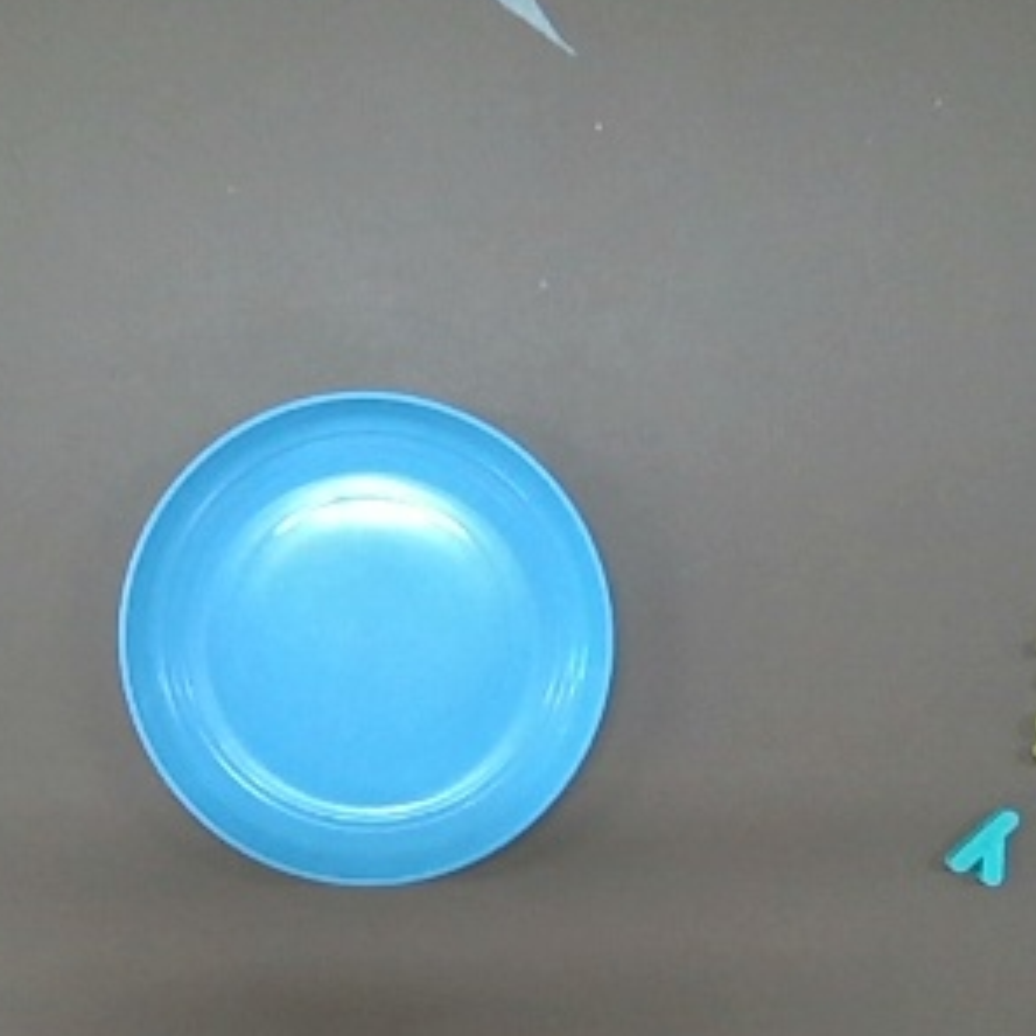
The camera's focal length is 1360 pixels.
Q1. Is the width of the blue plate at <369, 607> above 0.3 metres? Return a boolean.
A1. false

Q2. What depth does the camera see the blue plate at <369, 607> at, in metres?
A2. I'd estimate 0.556 metres.

